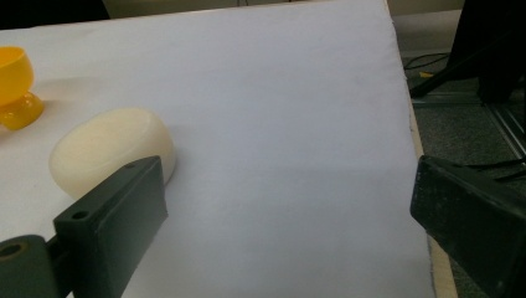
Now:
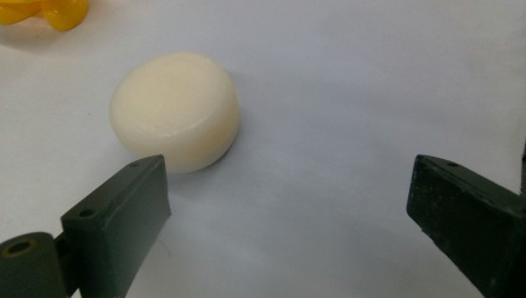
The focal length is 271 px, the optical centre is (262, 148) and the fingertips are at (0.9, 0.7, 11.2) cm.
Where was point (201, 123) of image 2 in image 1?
[132, 150]
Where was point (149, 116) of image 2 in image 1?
[84, 155]
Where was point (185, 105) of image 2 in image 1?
[118, 140]
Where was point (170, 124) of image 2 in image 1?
[103, 157]
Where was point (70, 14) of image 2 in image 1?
[25, 114]
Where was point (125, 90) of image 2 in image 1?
[66, 141]
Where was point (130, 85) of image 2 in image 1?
[71, 137]
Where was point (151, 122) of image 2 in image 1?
[85, 159]
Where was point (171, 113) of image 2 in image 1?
[105, 149]
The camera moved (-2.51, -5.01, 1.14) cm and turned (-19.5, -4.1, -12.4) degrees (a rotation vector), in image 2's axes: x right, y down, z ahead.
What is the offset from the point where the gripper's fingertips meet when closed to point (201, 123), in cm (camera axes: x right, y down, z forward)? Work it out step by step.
Match in image 1: (132, 150)
Lens distortion: small
Without the rotation = (132, 150) rotated by (19.5, 4.1, 12.4) degrees = (159, 28)
Parallax in y = 28 - 123 = -95 px
Pixels from centre = 28 - 148 = -120 px
Depth = (focal length * move down - pixels from centre * move ahead) / parallax = (271 * (-5.01) - (-120) * 1.14) / (-95) = (-1357.71 - (-136.8)) / (-95) = -1220.91 / (-95) = 12.9 cm
Right of the camera = (x - centre x) * depth / focal length = (201 - 262) * 12.9 / 271 = -2.9 cm
Down from the camera = (y - centre y) * depth / focal length = (123 - 148) * 12.9 / 271 = -1.2 cm
From the fingertips = (right, down, depth) - fingertips = (-2.9, -1.2, 12.9) - (0.9, 0.7, 11.2) = (-3.8, -1.9, 1.7) cm
Between the fingers? no
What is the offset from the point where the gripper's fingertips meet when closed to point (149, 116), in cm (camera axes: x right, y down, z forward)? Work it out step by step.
Match in image 1: (84, 155)
Lens distortion: small
Without the rotation = (84, 155) rotated by (19.5, 4.1, 12.4) degrees = (111, 24)
Parallax in y = 24 - 116 = -92 px
Pixels from centre = 24 - 148 = -124 px
Depth = (focal length * move down - pixels from centre * move ahead) / parallax = (271 * (-5.01) - (-124) * 1.14) / (-92) = (-1357.71 - (-141.36)) / (-92) = -1216.35 / (-92) = 13.2 cm
Right of the camera = (x - centre x) * depth / focal length = (149 - 262) * 13.2 / 271 = -5.5 cm
Down from the camera = (y - centre y) * depth / focal length = (116 - 148) * 13.2 / 271 = -1.6 cm
From the fingertips = (right, down, depth) - fingertips = (-5.5, -1.6, 13.2) - (0.9, 0.7, 11.2) = (-6.4, -2.3, 2.0) cm
Between the fingers? no
